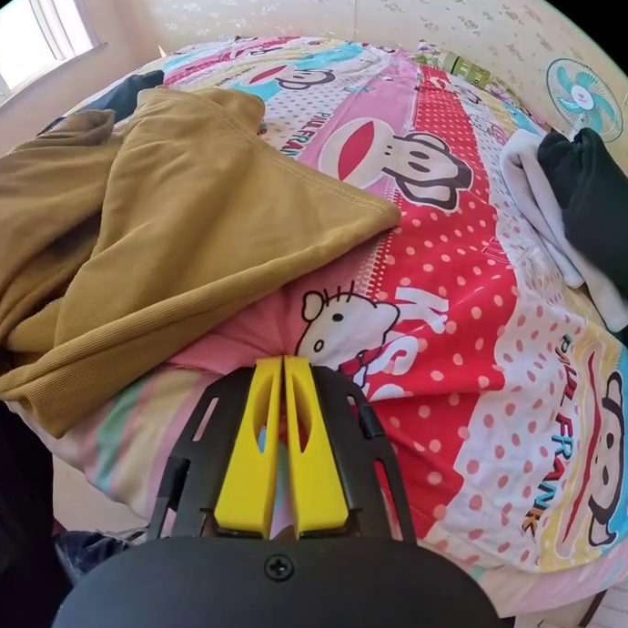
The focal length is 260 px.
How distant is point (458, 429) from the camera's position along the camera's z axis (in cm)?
14.3

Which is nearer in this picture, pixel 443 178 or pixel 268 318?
pixel 268 318

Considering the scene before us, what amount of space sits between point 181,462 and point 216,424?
0.018 metres

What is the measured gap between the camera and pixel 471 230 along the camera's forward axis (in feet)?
0.783

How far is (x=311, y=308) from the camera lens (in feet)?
0.612

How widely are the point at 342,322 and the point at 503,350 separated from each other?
0.399ft

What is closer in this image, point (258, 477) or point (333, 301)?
point (258, 477)

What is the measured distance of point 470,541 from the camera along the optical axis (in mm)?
108

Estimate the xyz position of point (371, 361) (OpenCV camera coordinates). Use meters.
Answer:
(0.038, 0.030, 0.162)

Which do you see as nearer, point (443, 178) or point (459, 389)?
point (459, 389)

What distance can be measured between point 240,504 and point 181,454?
0.026 metres

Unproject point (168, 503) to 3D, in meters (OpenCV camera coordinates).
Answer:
(-0.040, 0.051, 0.049)

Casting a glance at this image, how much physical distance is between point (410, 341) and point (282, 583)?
0.484ft

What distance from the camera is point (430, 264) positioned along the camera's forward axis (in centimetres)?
20.3

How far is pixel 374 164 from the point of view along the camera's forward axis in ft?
0.934

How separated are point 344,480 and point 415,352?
0.357 ft

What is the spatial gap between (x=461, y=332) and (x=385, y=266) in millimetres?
76

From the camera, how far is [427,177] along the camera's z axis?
0.280 m

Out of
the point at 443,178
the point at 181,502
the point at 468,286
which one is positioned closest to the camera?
the point at 181,502

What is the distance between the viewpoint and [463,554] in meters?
0.105

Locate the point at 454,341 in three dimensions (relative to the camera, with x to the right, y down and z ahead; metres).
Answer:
(0.093, 0.014, 0.156)

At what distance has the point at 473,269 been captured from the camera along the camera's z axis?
203 mm

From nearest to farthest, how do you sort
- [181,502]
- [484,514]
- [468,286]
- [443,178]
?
[181,502], [484,514], [468,286], [443,178]
